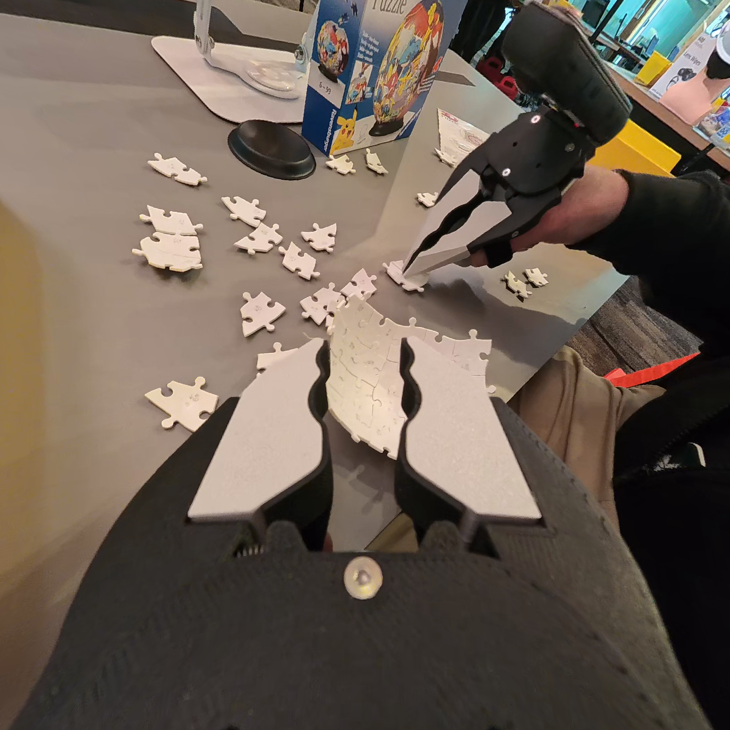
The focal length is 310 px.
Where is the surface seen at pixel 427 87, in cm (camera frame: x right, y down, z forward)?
(8.5, -37.7, 41.6)

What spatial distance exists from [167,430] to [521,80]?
0.291 metres

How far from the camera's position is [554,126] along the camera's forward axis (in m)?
0.230

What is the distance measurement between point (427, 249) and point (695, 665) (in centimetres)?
33.3

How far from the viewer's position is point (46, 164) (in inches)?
9.05

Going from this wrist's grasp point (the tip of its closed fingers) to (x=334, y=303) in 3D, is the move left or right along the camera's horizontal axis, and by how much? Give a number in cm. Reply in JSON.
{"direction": "left", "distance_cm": 2.5}

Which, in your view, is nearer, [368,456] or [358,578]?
[358,578]

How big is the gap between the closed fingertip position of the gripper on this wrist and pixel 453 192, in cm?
21.0

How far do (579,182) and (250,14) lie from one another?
599 mm

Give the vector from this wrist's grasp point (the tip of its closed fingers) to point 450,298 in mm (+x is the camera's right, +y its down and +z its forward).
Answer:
(87, -58, 172)

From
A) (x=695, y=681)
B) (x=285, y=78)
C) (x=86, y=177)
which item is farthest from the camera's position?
(x=285, y=78)

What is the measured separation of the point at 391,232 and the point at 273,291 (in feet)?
0.531

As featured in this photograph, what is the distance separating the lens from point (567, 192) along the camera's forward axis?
0.258 metres

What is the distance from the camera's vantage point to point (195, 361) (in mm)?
196

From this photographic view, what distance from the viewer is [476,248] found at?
26.0 cm

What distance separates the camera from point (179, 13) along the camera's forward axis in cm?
41.3

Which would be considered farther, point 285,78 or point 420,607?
point 285,78

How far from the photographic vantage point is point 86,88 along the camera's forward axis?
0.283 metres

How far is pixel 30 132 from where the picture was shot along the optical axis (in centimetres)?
23.8

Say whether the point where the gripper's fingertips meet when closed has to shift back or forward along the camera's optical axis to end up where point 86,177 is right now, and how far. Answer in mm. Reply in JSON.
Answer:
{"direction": "forward", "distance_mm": 93}

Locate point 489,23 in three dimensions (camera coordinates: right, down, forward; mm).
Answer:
(1026, -2805, 2515)

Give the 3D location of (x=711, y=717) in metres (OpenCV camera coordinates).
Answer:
(0.185, 0.189, 0.164)

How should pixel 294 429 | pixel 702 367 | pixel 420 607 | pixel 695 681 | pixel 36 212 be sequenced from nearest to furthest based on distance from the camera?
pixel 420 607 < pixel 294 429 < pixel 695 681 < pixel 36 212 < pixel 702 367

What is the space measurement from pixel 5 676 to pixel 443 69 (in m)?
1.066

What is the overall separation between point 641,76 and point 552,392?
2262mm

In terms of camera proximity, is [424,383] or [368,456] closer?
[424,383]

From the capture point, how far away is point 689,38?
3768mm
